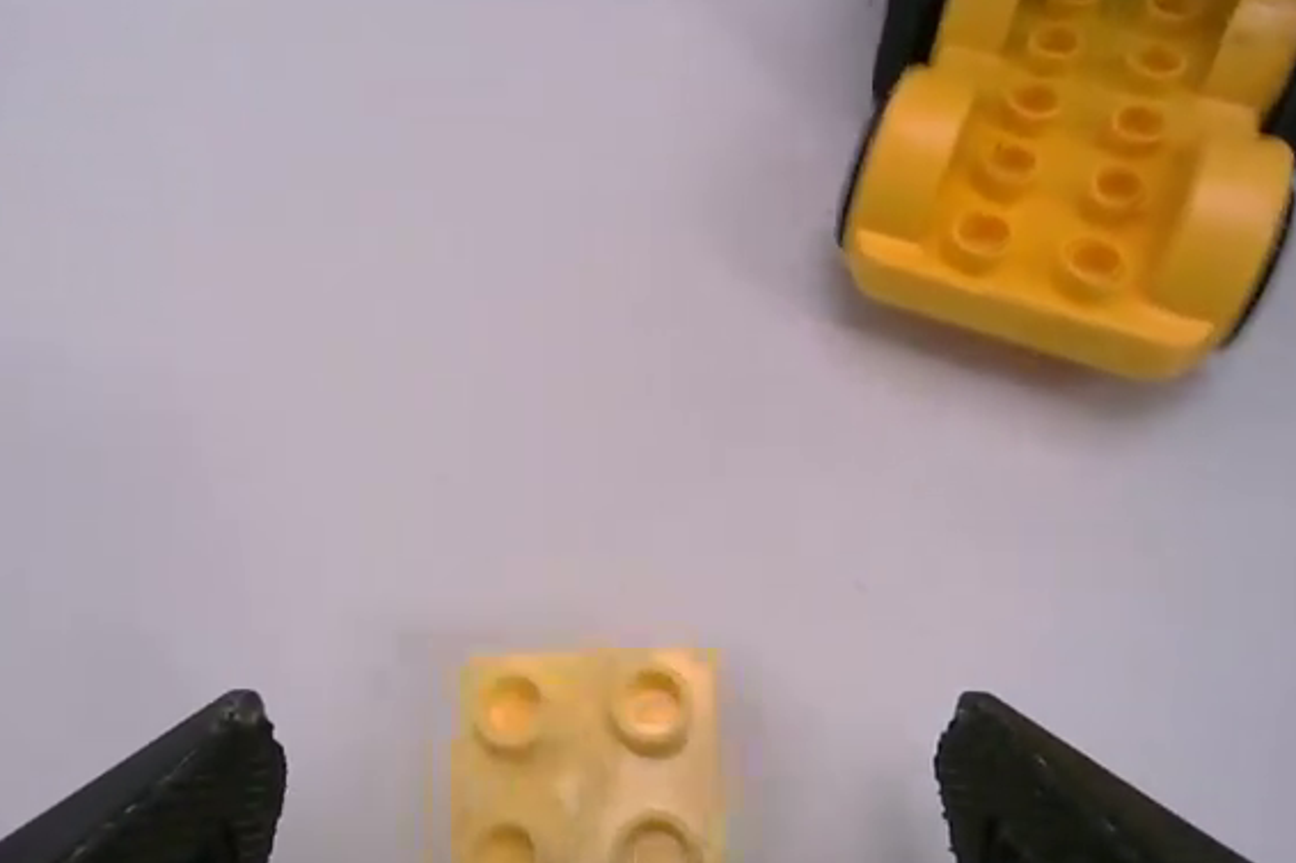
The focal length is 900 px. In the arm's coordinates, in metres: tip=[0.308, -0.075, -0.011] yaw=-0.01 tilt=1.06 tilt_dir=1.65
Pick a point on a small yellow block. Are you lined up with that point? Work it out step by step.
Small yellow block: at (591, 804)
Where the gripper would land, going straight down: (603, 742)
Error right in the image ~ -0.001 m
Error up in the image ~ -0.006 m
Image right, in the arm's axes = (cos(yaw), sin(yaw)) = (cos(-0.01), sin(-0.01)) = (1.000, -0.010)
Image up, in the arm's axes = (-sin(yaw), cos(yaw)) = (0.010, 1.000)
Move = error right * image right + error up * image up = -0.001 * (1.000, -0.010) + (-0.006) * (0.010, 1.000) = (-0.001, -0.006) m
New position = tip + move = (0.308, -0.075) + (-0.001, -0.006) = (0.307, -0.081) m
Distance to move = sqrt((-0.001)**2 + (-0.006)**2) = 0.006 m
Lined up (within 0.02 m)? 0.006 < 0.02, so yes
